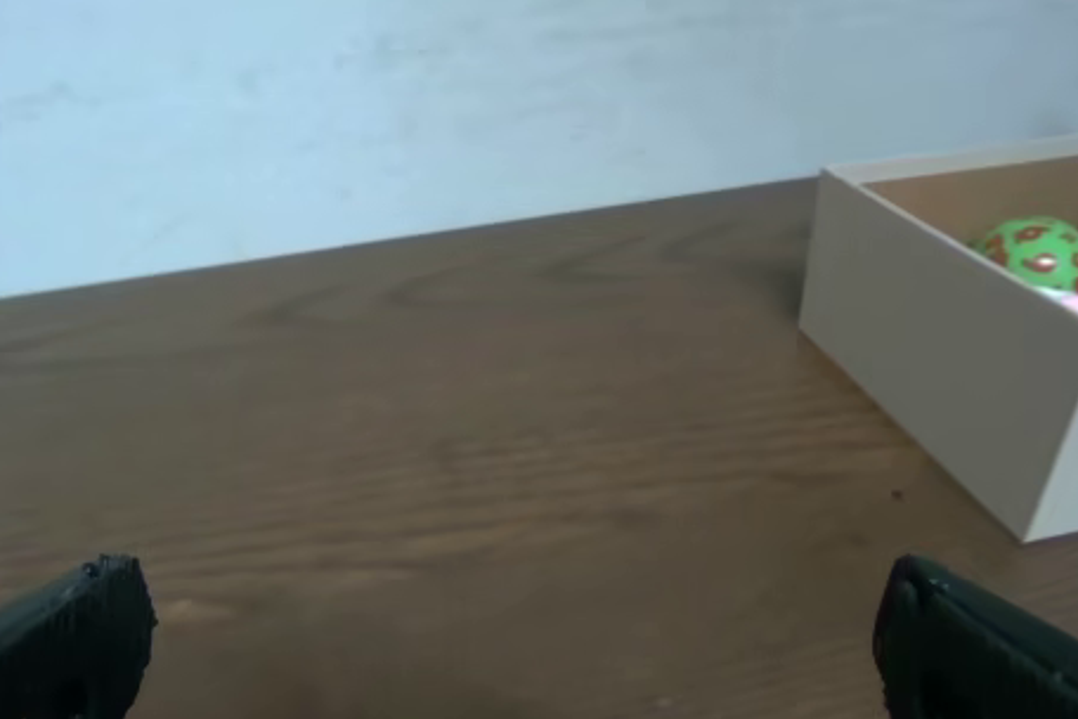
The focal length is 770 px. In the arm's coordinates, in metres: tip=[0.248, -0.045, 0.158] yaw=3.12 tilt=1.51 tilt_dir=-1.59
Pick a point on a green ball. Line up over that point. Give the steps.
Green ball: at (1038, 254)
Where the gripper would land: below the image
Error right in the image ≈ 0.281 m
Error up in the image ≈ 0.305 m
Image right, in the arm's axes = (cos(yaw), sin(yaw)) = (cos(3.12), sin(3.12)) = (-1.000, 0.022)
Image up, in the arm's axes = (-sin(yaw), cos(yaw)) = (-0.022, -1.000)
Move = error right * image right + error up * image up = 0.281 * (-1.000, 0.022) + 0.305 * (-0.022, -1.000) = (-0.288, -0.299) m
Target = tip + move = (0.248, -0.045) + (-0.288, -0.299) = (-0.040, -0.344) m
Length of the move = sqrt((-0.288)^2 + (-0.299)^2) = 0.415 m
Lined up before moving (within 0.02 m)? 0.415 >= 0.02, so no
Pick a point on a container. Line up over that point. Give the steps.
Container: at (944, 348)
Where the gripper would land: below the image
Error right in the image ≈ 0.191 m
Error up in the image ≈ 0.222 m
Image right, in the arm's axes = (cos(yaw), sin(yaw)) = (cos(3.12), sin(3.12)) = (-1.000, 0.022)
Image up, in the arm's axes = (-sin(yaw), cos(yaw)) = (-0.022, -1.000)
Move = error right * image right + error up * image up = 0.191 * (-1.000, 0.022) + 0.222 * (-0.022, -1.000) = (-0.196, -0.218) m
Target = tip + move = (0.248, -0.045) + (-0.196, -0.218) = (0.052, -0.263) m
Length of the move = sqrt((-0.196)^2 + (-0.218)^2) = 0.293 m
Lined up before moving (within 0.02 m)? 0.293 >= 0.02, so no
